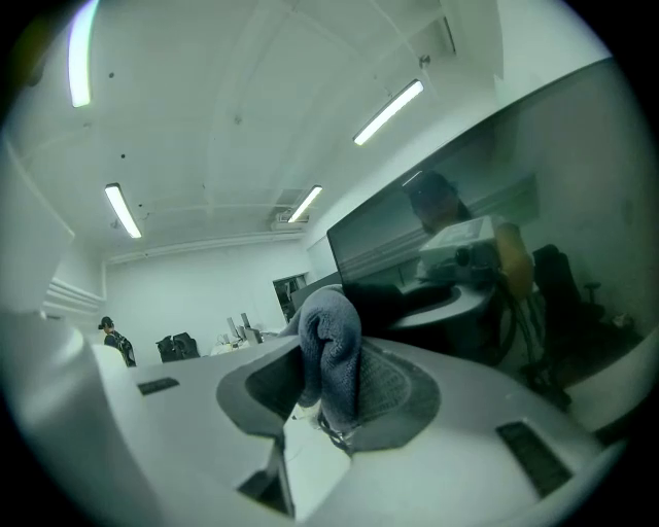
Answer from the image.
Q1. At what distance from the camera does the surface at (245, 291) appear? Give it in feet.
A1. 10.8 feet

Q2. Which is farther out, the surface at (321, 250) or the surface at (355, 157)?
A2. The surface at (321, 250)

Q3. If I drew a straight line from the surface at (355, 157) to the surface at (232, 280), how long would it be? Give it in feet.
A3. 12.1 feet

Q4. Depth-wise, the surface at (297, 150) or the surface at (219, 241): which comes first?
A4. The surface at (297, 150)

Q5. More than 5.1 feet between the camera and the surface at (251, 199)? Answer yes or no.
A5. Yes

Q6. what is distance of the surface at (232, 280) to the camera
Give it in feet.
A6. 10.4 feet

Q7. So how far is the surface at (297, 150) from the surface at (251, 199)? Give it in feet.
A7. 4.8 feet

